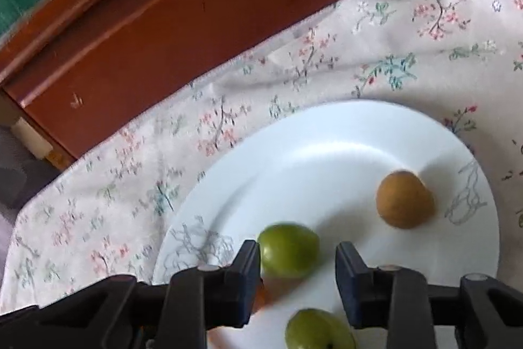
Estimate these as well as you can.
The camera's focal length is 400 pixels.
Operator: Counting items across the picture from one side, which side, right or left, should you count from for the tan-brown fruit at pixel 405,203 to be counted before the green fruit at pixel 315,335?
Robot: Right
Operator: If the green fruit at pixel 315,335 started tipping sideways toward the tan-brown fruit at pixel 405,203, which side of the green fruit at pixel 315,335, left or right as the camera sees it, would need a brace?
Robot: Right
